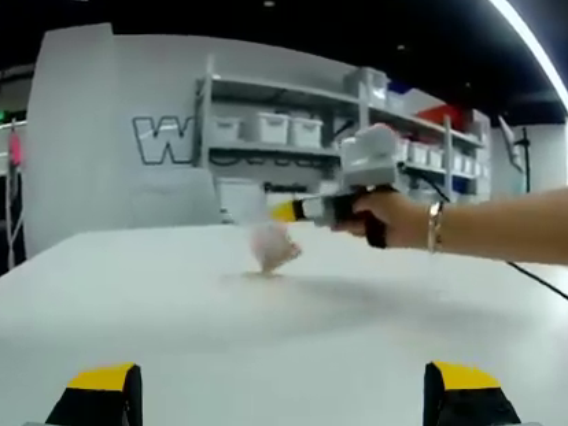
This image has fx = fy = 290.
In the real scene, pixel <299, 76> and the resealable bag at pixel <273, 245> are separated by 3.32 m, point to point.
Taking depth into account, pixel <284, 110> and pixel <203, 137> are 1.18 m apart.
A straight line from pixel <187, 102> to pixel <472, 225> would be 2.97 m long.
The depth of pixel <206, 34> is 2.71 m.
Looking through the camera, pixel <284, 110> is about 3.04 m away.
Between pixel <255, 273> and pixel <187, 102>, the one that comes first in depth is pixel <255, 273>.
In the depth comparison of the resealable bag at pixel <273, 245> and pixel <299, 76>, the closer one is the resealable bag at pixel <273, 245>.
